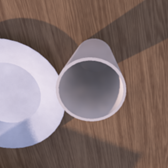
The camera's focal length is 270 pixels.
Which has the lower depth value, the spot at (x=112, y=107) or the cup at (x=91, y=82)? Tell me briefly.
The spot at (x=112, y=107) is in front.
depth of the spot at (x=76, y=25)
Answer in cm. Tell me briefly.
The camera is 36.1 centimetres from the spot at (x=76, y=25).
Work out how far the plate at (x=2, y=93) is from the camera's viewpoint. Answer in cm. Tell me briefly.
Its depth is about 40.5 centimetres.
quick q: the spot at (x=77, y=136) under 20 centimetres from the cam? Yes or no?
No
